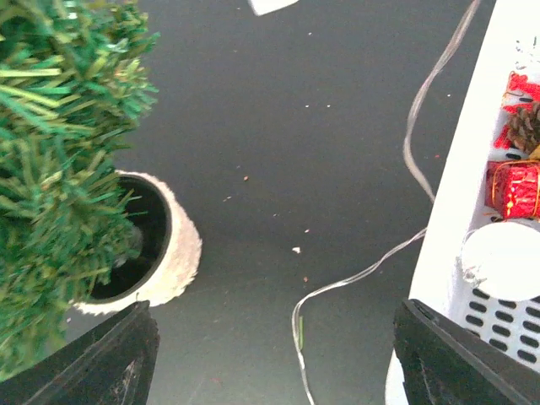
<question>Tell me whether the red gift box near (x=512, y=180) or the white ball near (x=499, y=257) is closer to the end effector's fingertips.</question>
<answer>white ball</answer>
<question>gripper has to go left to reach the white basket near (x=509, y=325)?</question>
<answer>No.</answer>
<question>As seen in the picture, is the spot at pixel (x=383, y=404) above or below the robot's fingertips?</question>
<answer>Below.</answer>
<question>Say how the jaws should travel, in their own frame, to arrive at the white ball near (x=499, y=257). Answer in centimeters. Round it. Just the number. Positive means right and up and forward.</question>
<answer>[13, -4, 9]</answer>
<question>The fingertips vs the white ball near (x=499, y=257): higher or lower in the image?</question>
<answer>Lower.</answer>
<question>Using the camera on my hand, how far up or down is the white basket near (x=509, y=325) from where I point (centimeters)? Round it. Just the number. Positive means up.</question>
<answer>-9</answer>
